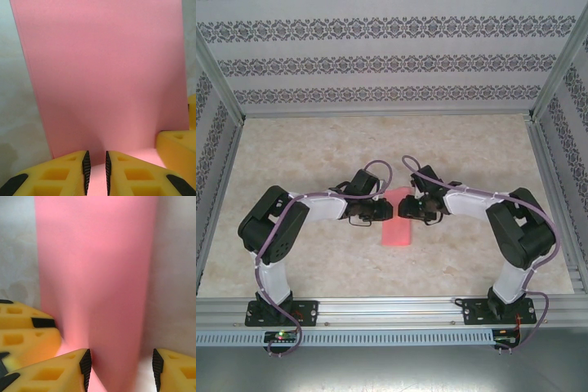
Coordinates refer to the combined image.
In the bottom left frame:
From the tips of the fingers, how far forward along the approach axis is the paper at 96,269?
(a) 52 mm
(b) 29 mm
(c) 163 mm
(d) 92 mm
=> (b) 29 mm
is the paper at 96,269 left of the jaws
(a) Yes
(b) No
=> (a) Yes
